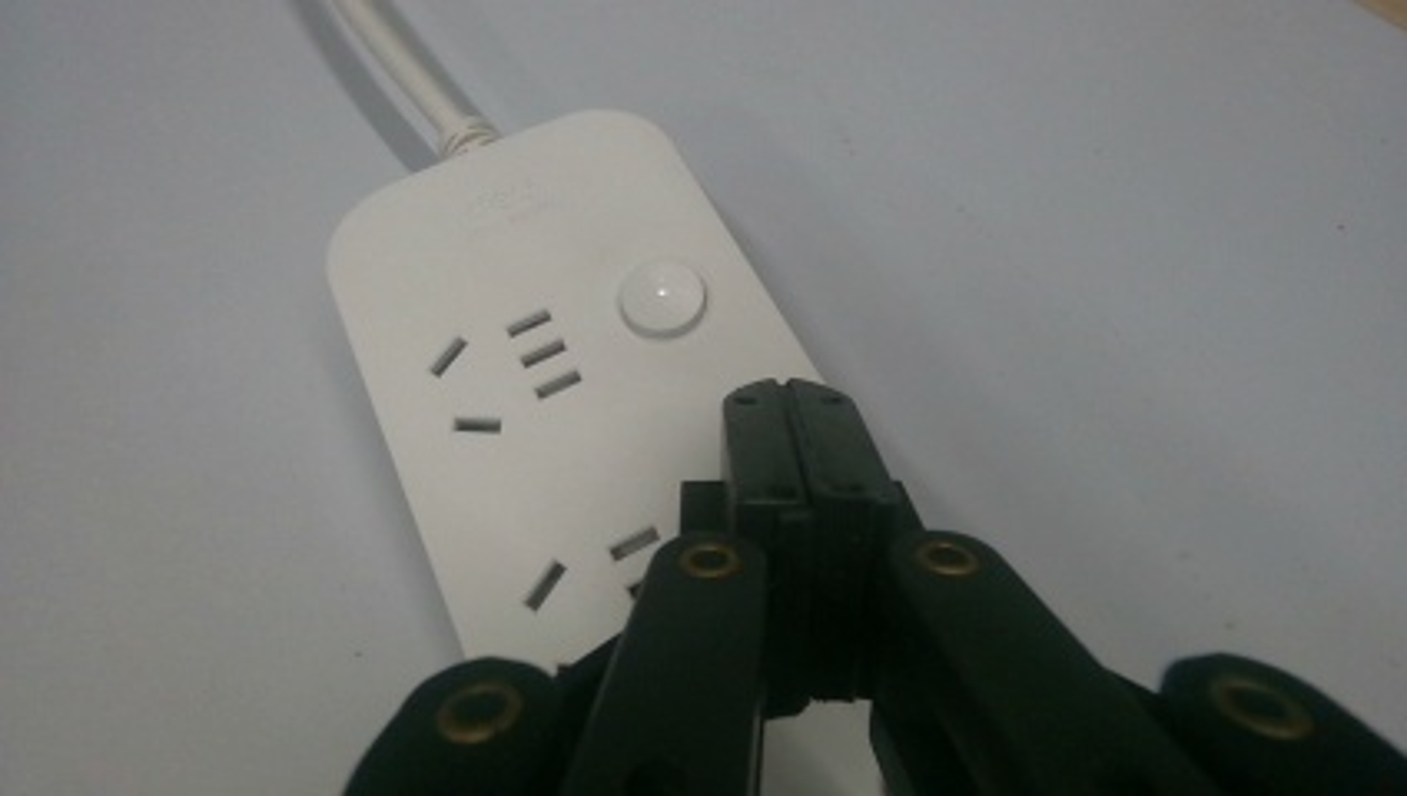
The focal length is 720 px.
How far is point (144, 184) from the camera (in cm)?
17.3
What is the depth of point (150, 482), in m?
0.14
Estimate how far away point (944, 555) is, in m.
0.07
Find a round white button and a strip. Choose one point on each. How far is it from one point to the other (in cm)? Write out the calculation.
Round white button: pixel (662, 300), depth ≈ 12.2 cm
Strip: pixel (532, 412), depth ≈ 11.6 cm
Difference across the image ≈ 2.8 cm
Depth difference = 12.2 − 11.6 = 0.6 cm
Distance = √(difference across the image² + depth difference²) = √(2.8² + 0.6²) = 2.9 cm
